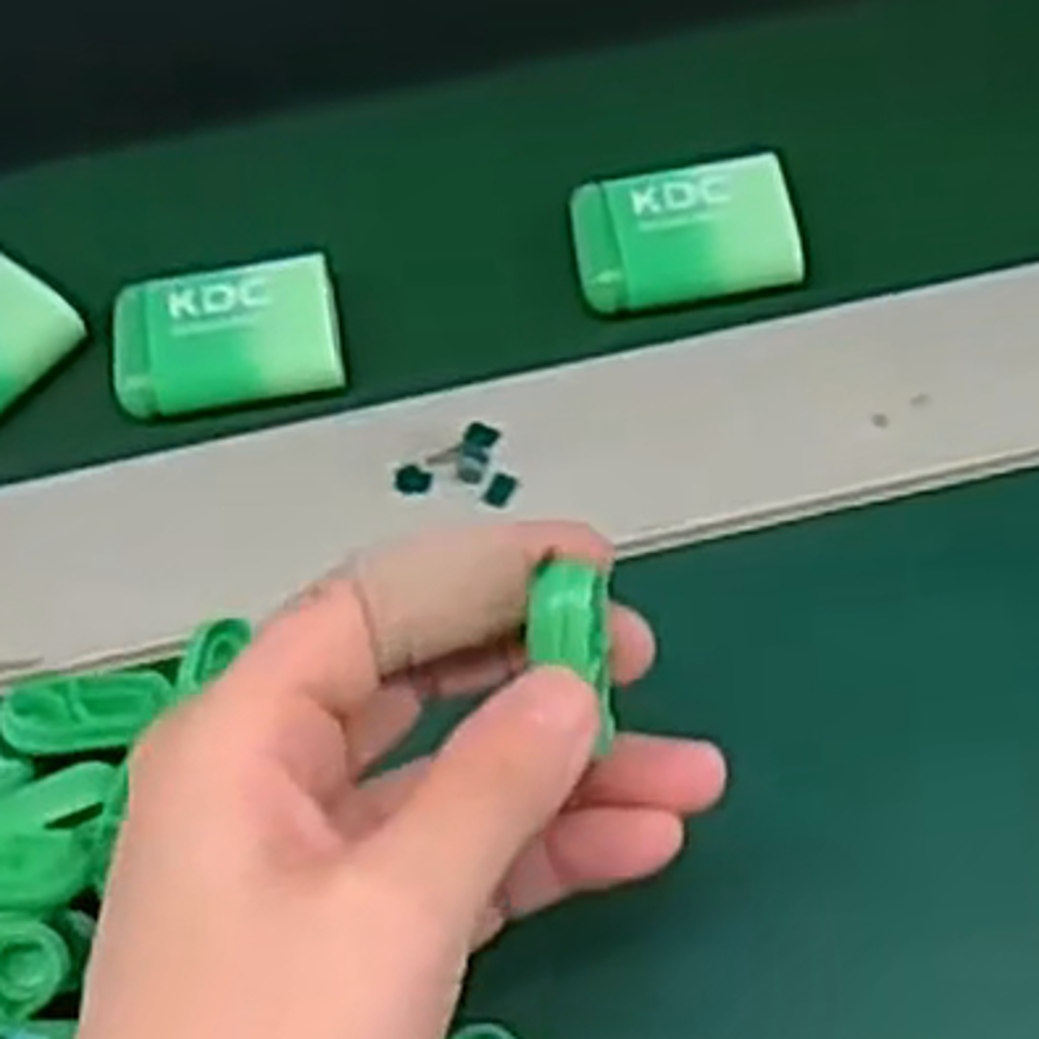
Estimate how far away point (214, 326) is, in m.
0.42
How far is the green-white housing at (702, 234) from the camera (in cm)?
43.8
